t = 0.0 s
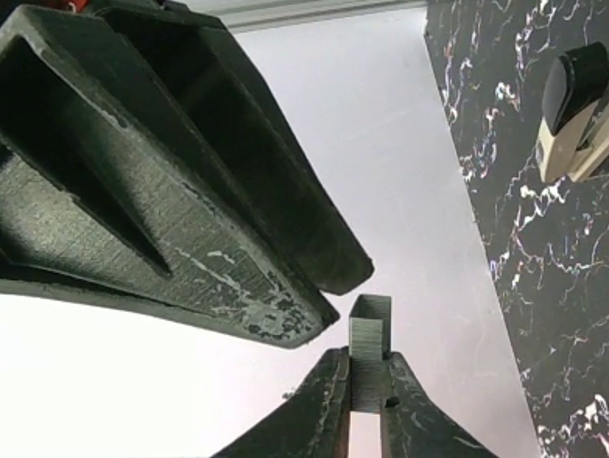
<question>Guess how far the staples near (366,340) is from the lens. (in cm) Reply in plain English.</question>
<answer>Relative to the camera, the staples near (366,340) sit at a depth of 13.3 cm.</answer>
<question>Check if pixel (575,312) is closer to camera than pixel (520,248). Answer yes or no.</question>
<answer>yes</answer>
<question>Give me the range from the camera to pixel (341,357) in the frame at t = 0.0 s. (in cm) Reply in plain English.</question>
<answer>In camera coordinates, pixel (341,357) in the frame at t = 0.0 s has a depth of 13.7 cm.</answer>
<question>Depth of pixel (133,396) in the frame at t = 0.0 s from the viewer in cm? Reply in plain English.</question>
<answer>Pixel (133,396) in the frame at t = 0.0 s is at a depth of 71.5 cm.</answer>
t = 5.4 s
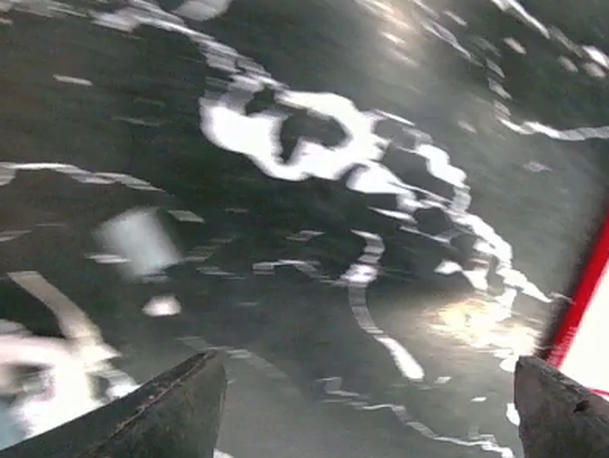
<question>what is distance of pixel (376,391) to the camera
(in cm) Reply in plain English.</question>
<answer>From the viewpoint of this photo, pixel (376,391) is 18.5 cm away.</answer>
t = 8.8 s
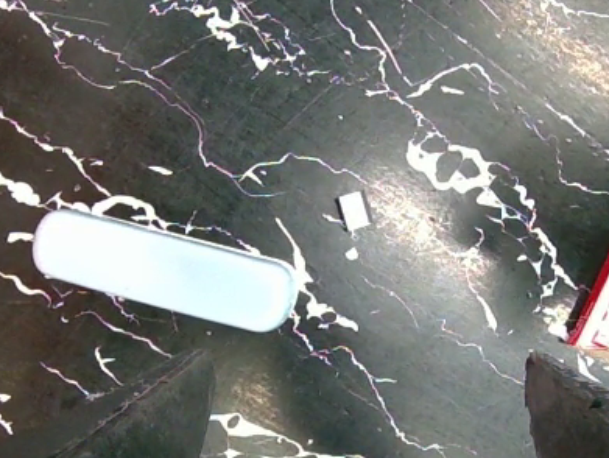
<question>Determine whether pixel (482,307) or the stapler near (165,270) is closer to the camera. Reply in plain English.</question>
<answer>Between the stapler near (165,270) and pixel (482,307), the nearer to the camera turns out to be the stapler near (165,270).</answer>
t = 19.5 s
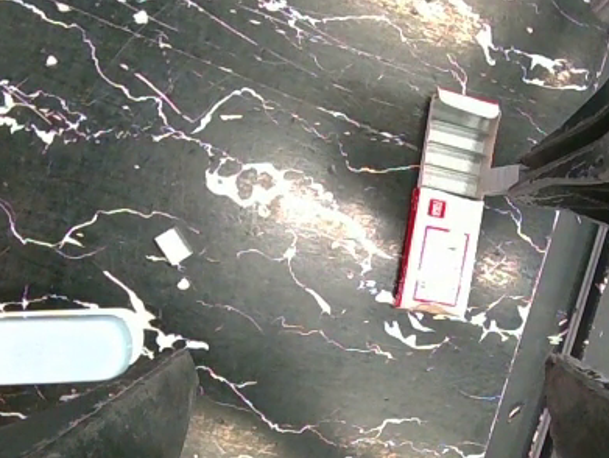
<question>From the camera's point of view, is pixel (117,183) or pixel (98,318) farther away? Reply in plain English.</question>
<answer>Comparing how far pixel (98,318) and pixel (117,183) are from the camera, the farther is pixel (117,183).</answer>
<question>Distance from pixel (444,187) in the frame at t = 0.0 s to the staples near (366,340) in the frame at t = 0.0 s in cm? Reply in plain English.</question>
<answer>The real-world distance between the staples near (366,340) in the frame at t = 0.0 s and pixel (444,187) in the frame at t = 0.0 s is approximately 70.2 cm.</answer>
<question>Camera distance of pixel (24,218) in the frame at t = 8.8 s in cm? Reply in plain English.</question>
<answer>The photo places pixel (24,218) in the frame at t = 8.8 s at a depth of 28.9 cm.</answer>
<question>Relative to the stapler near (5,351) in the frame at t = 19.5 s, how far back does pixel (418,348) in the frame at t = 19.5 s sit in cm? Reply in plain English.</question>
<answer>From the viewpoint, pixel (418,348) in the frame at t = 19.5 s is farther than the stapler near (5,351) in the frame at t = 19.5 s by approximately 7.4 cm.</answer>
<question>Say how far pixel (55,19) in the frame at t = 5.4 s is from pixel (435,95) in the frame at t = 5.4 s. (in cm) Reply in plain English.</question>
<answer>Between pixel (55,19) in the frame at t = 5.4 s and pixel (435,95) in the frame at t = 5.4 s, the distance is 9.6 cm.</answer>
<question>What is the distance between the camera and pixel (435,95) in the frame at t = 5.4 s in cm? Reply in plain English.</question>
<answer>Pixel (435,95) in the frame at t = 5.4 s is at a depth of 16.0 cm.</answer>
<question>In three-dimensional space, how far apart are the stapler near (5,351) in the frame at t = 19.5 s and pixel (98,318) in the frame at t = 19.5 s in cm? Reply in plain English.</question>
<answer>The stapler near (5,351) in the frame at t = 19.5 s and pixel (98,318) in the frame at t = 19.5 s are 4.0 cm apart.</answer>
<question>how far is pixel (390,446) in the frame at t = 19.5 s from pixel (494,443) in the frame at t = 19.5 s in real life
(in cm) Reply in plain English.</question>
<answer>In the real scene, pixel (494,443) in the frame at t = 19.5 s and pixel (390,446) in the frame at t = 19.5 s are separated by 6.9 cm, point to point.</answer>
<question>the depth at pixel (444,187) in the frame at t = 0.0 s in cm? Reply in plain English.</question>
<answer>The scene depth at pixel (444,187) in the frame at t = 0.0 s is 80.9 cm.</answer>
